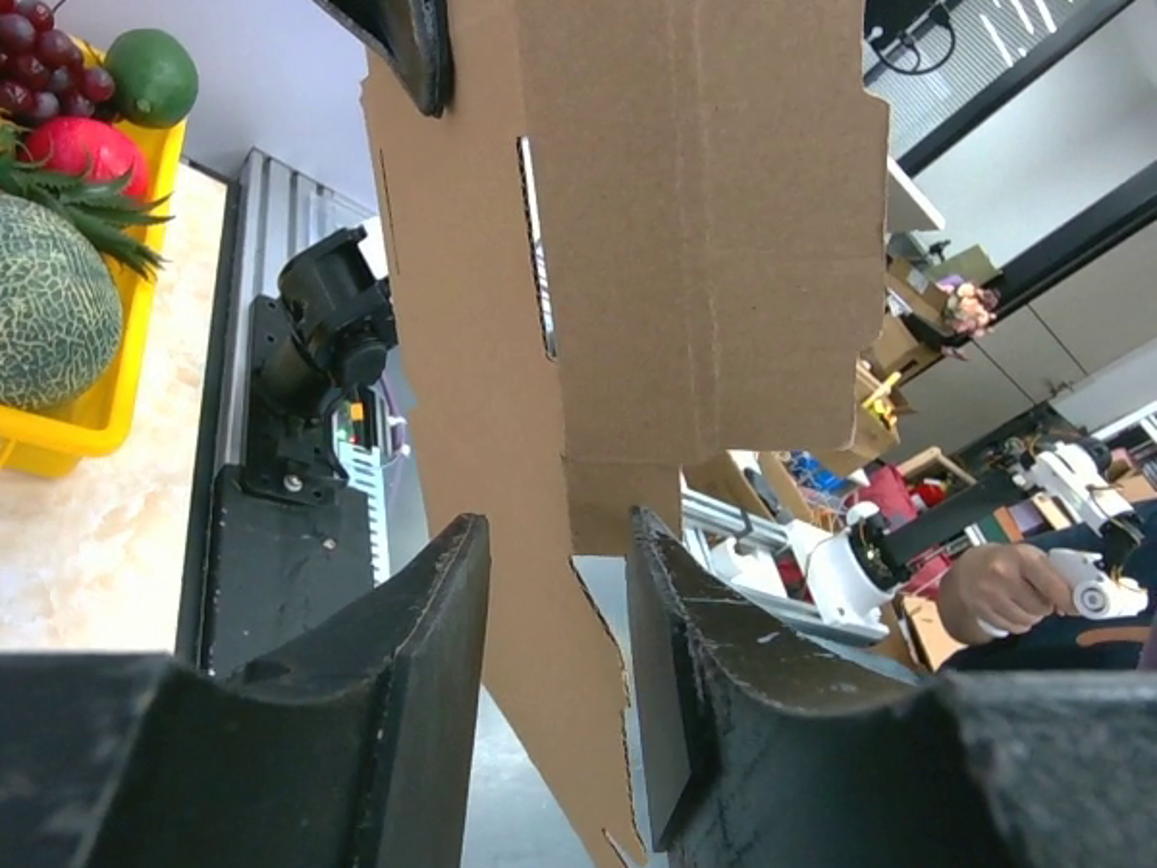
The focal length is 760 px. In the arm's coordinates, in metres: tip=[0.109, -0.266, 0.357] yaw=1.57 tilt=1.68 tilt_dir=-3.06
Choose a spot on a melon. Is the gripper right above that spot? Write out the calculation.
Melon: at (8, 307)
Spot straight below the gripper: below the picture
Offset right in the picture: about -0.156 m
Offset up in the picture: about 0.207 m
Picture right, in the arm's axes = (cos(yaw), sin(yaw)) = (cos(1.57), sin(1.57)) = (0.001, 1.000)
Picture up, in the arm's axes = (-sin(yaw), cos(yaw)) = (-1.000, 0.001)
Move = offset right * picture right + offset up * picture up = -0.156 * (0.001, 1.000) + 0.207 * (-1.000, 0.001) = (-0.207, -0.156) m
Target = tip + move = (0.109, -0.266) + (-0.207, -0.156) = (-0.098, -0.422) m
Distance to move = sqrt((-0.207)^2 + (-0.156)^2) = 0.259 m
Lined up (within 0.02 m)? 0.259 >= 0.02, so no
